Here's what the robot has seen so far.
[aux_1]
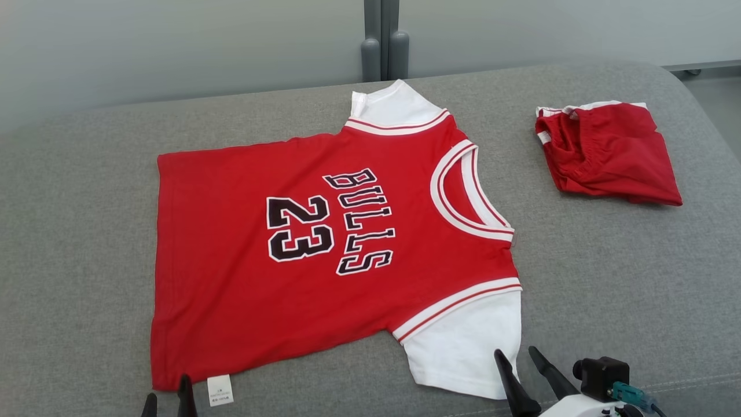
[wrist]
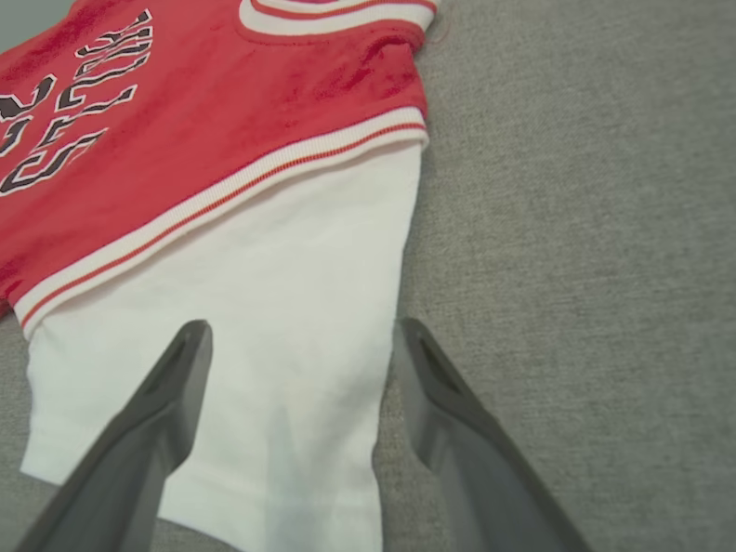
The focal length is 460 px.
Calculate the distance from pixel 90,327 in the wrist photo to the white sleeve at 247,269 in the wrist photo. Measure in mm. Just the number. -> 59
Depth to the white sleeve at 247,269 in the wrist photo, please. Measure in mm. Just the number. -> 142
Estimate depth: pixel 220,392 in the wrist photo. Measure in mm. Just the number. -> 128
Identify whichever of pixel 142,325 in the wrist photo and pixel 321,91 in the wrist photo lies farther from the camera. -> pixel 321,91 in the wrist photo
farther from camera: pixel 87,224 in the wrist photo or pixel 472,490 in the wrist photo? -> pixel 87,224 in the wrist photo
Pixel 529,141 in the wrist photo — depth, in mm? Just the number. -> 148
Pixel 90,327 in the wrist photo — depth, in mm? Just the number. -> 142
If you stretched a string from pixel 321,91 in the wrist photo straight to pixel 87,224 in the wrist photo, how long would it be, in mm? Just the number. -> 103
